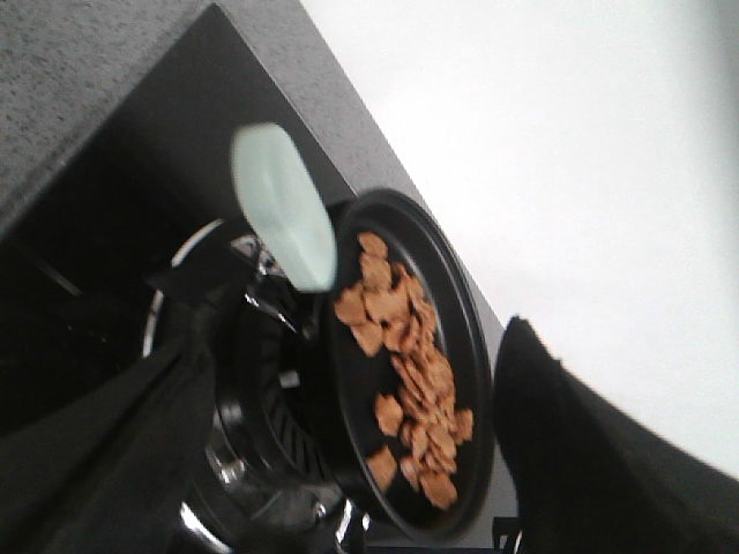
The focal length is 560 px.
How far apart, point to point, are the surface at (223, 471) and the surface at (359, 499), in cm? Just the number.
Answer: 6.6
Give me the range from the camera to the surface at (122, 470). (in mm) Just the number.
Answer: 76
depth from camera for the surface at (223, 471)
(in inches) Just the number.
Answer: 9.7
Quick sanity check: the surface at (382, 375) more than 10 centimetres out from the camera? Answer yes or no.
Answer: yes
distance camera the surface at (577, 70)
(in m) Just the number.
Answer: 0.428
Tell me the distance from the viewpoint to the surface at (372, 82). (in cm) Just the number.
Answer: 47.5
